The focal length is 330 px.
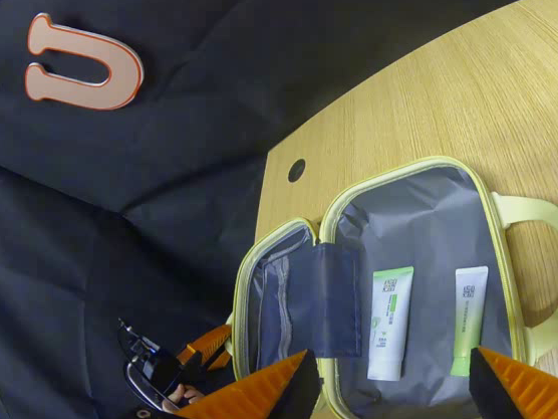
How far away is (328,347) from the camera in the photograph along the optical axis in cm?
32.4

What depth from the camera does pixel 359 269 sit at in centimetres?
40.5

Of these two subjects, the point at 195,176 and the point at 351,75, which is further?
the point at 195,176

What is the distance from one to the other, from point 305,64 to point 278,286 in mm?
438

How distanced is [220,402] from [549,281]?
0.301m

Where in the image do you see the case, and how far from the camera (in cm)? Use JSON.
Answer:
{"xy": [412, 292], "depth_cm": 32.5}

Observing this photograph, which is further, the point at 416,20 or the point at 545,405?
the point at 416,20

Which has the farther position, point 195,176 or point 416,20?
point 195,176

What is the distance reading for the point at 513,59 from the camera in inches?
12.92

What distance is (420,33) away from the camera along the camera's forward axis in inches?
17.57

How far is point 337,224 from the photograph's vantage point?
425 mm

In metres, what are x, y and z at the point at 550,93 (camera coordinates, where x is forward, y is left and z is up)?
(0.270, -0.315, 0.173)

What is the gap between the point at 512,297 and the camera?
0.191 m

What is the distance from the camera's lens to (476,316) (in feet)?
0.779

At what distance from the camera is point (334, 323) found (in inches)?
13.60

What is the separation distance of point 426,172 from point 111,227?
0.905 meters

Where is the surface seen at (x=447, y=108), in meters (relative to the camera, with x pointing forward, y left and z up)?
(0.407, -0.235, 0.174)

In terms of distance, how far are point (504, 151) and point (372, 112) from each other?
280mm
